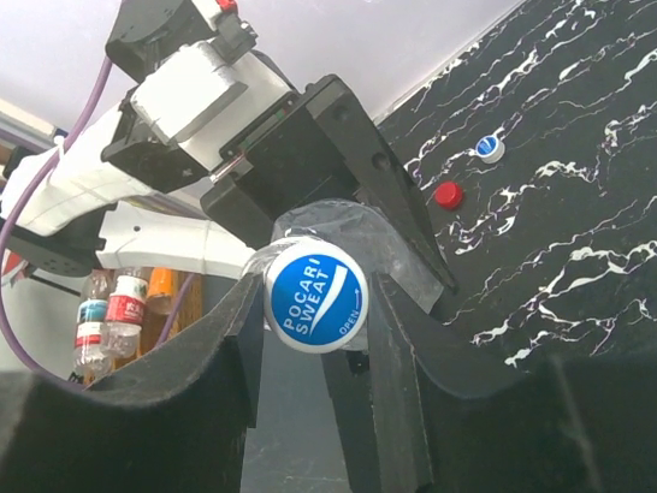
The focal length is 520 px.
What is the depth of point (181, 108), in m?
0.214
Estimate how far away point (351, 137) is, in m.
0.257
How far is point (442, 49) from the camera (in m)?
0.772
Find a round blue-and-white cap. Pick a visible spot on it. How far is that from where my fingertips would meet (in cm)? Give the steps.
Where the fingertips would meet: pixel (319, 279), depth ~ 14.9 cm
Round blue-and-white cap: pixel (315, 281), depth ~ 13.6 cm
Forward = object depth - fingertip depth = 13.6 - 14.9 = -1.3 cm
Right of the fingertips ~ -0.1 cm
Down from the fingertips ~ -0.1 cm
Straight-line distance = sqrt(forward**2 + right**2 + down**2) = sqrt((-1.3)**2 + (-0.1)**2 + (-0.1)**2) = 1.3 cm
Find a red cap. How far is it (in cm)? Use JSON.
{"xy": [450, 191], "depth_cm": 62.8}
